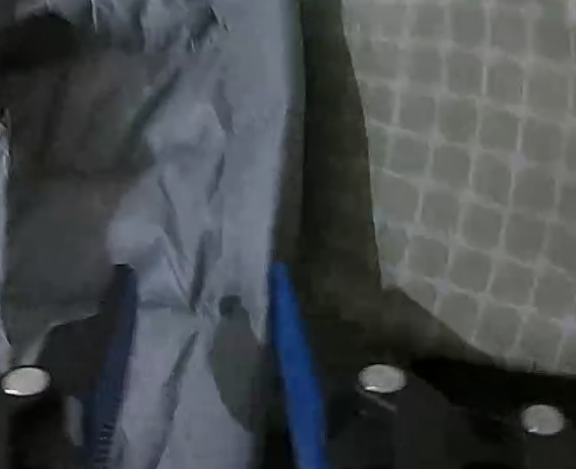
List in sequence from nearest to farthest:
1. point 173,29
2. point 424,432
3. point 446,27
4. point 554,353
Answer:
point 424,432, point 554,353, point 446,27, point 173,29

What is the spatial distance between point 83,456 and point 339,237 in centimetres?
9.9

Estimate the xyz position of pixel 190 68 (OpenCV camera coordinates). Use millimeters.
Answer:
(-32, -55, 173)

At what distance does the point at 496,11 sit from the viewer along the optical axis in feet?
0.400

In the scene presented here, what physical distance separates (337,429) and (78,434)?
40 mm

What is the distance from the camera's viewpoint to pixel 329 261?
0.155m

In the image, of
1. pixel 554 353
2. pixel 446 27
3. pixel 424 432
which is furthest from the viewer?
pixel 446 27

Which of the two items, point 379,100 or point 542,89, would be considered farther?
point 379,100

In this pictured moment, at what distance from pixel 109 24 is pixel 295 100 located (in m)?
0.081

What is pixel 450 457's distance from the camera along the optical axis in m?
0.073

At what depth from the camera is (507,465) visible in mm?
73

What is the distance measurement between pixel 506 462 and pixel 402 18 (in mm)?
121

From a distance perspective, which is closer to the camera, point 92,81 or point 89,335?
point 89,335

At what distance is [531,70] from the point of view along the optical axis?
114mm

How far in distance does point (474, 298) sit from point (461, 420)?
0.139 ft

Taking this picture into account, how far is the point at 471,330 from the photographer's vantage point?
0.384 ft

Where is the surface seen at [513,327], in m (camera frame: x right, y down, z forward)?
(0.049, 0.021, 0.109)

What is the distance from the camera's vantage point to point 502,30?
0.395 feet

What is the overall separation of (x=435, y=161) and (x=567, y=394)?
66mm

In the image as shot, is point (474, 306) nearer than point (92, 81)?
Yes

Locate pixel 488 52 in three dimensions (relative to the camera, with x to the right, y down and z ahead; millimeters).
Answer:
(51, -43, 124)

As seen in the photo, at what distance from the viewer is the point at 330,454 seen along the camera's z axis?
0.078 meters

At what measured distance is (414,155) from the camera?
13.9cm
